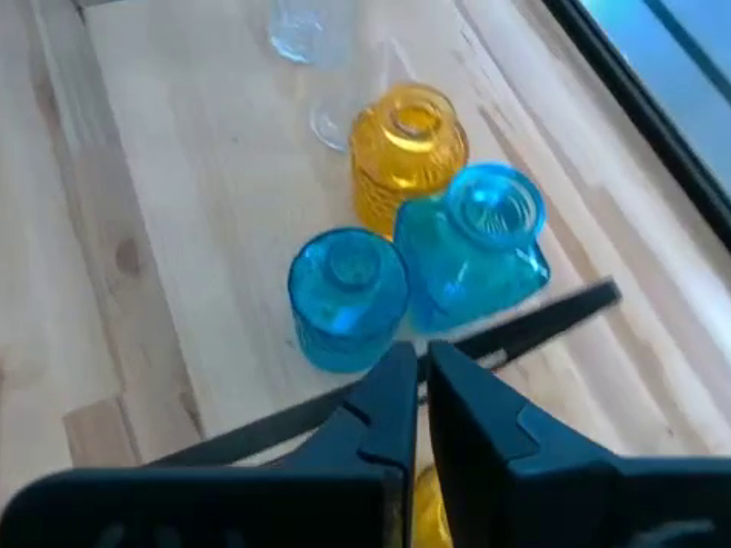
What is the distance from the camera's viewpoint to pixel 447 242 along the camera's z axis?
0.817ft

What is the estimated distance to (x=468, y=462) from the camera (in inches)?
2.93

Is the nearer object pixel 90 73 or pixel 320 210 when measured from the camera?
pixel 320 210

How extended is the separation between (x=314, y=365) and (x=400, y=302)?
0.099m

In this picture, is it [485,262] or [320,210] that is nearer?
[485,262]

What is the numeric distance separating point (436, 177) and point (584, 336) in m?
0.195

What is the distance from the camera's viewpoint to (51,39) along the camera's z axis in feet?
1.540

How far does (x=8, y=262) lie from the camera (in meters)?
0.382

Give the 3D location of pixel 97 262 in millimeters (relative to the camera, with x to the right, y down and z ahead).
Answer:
(-204, -9, 387)

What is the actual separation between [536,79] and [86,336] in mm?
460

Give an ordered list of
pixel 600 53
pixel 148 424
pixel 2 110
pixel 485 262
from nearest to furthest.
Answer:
pixel 485 262, pixel 148 424, pixel 2 110, pixel 600 53

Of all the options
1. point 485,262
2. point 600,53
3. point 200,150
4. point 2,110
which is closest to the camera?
point 485,262

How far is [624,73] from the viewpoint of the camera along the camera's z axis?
0.489m

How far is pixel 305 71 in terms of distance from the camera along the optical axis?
41.8cm

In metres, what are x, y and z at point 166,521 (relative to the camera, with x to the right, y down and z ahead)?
(-0.015, 0.018, 0.037)

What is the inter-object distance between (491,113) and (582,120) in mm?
90

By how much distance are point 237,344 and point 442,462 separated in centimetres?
25.4

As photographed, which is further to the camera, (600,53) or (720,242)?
(600,53)

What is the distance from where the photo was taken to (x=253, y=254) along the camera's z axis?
1.150 ft

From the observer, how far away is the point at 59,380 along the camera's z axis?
1.151 ft

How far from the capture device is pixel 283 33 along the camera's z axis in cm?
43.1

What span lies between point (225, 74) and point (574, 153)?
0.317 m

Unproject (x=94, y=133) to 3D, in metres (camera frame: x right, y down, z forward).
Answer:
(-0.231, -0.120, 0.432)
